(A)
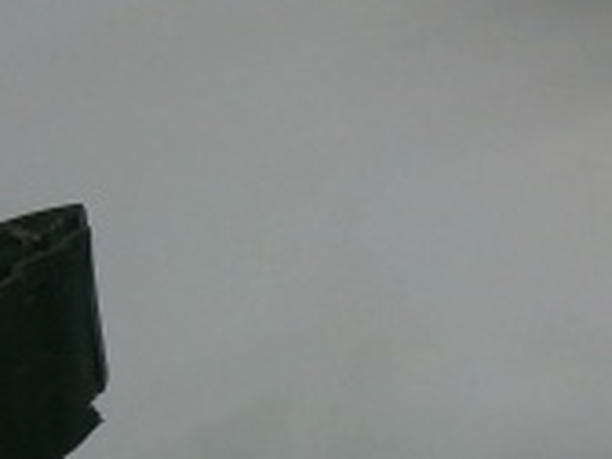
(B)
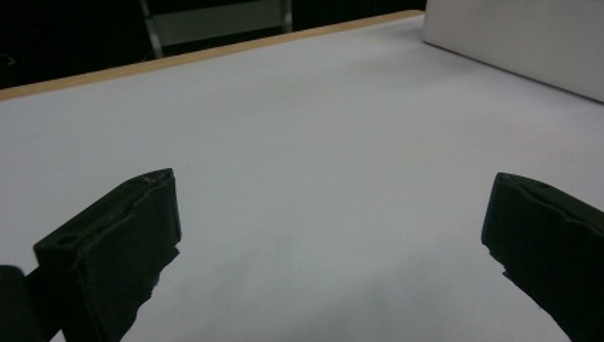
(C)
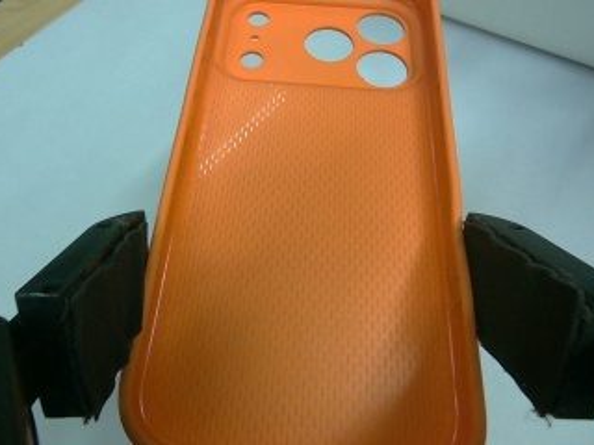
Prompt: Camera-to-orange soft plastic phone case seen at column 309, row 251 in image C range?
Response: 0.09 meters

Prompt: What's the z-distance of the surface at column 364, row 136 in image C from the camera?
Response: 0.11 meters

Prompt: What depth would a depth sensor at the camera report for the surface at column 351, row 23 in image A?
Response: 0.31 meters

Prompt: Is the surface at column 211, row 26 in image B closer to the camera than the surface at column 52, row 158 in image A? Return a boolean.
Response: false

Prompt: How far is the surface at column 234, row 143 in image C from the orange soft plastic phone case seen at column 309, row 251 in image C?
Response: 0.03 meters

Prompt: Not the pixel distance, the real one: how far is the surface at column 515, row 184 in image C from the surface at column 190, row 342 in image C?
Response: 0.19 meters

